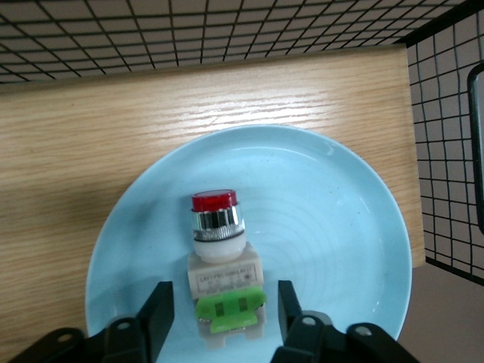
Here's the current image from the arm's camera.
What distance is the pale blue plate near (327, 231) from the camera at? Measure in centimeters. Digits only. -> 18.5
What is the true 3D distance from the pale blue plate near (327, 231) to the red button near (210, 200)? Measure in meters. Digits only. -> 0.079
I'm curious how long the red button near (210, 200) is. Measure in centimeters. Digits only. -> 2.4
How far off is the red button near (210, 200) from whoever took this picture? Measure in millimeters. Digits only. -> 156
